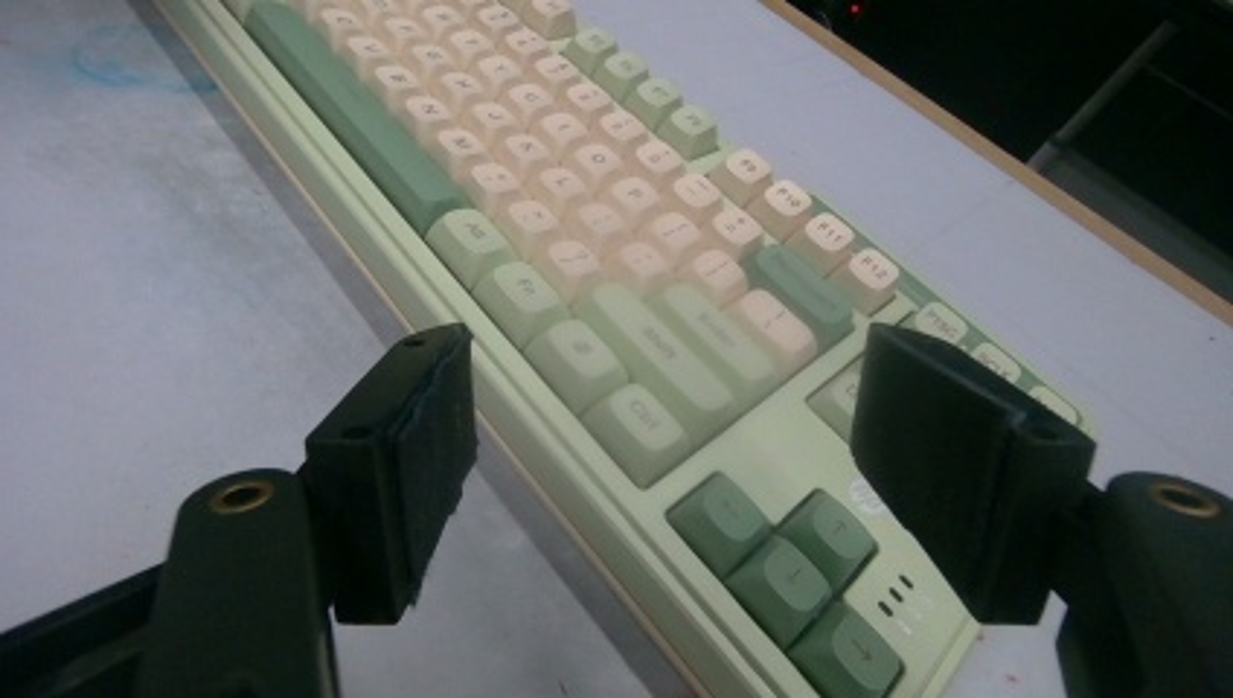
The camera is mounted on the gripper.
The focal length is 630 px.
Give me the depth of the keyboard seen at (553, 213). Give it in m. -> 0.194
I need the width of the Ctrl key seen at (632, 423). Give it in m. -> 0.021
